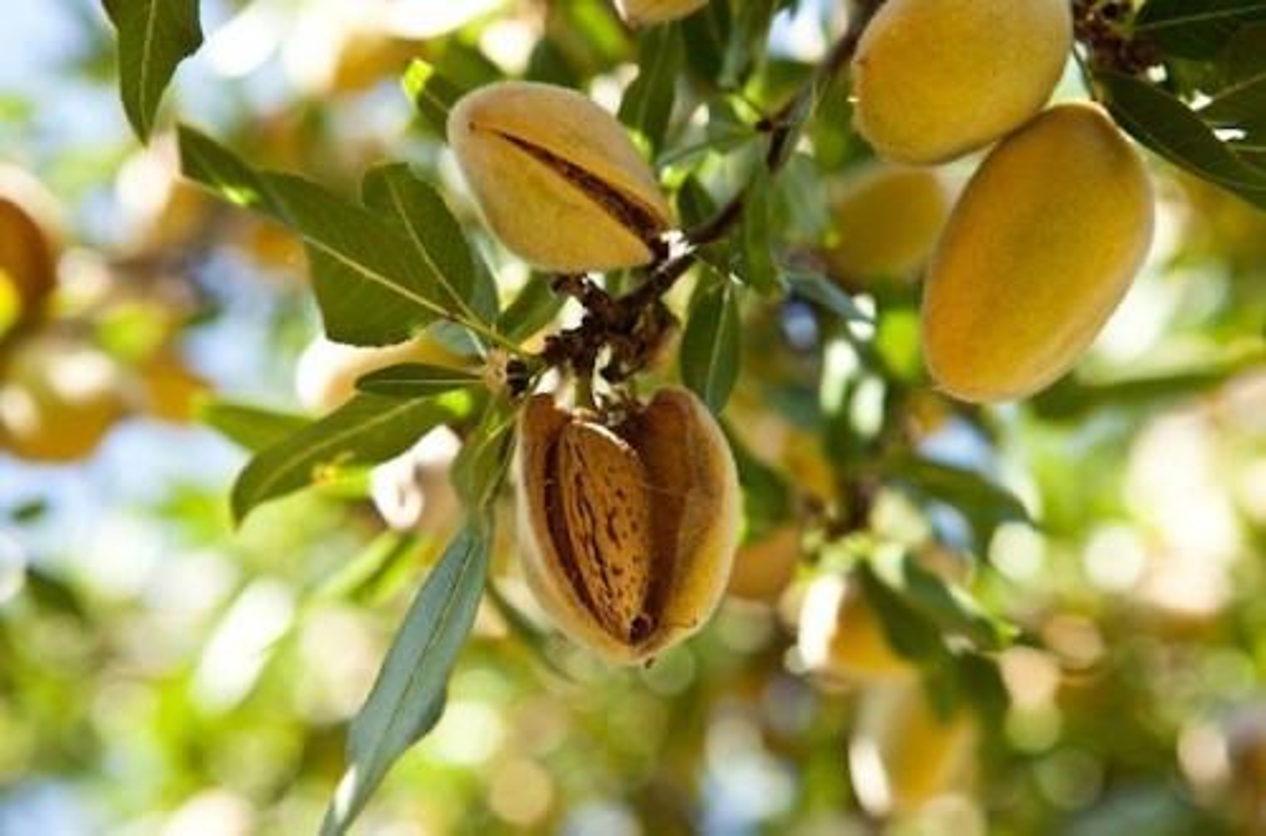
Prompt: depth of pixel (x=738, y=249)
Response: 0.43 metres.

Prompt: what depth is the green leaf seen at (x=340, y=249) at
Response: 0.42 metres.

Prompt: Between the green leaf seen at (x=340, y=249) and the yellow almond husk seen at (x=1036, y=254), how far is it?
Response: 0.09 metres.

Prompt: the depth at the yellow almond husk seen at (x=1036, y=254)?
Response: 0.40 metres.

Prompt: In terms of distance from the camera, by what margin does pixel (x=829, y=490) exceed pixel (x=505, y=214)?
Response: 0.15 metres.

